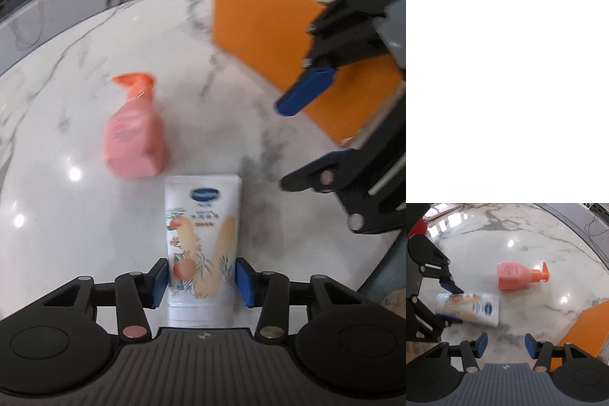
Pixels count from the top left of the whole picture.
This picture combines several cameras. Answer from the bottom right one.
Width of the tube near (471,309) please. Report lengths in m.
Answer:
Around 0.047 meters across.
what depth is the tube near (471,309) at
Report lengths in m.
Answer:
0.182 meters or so.
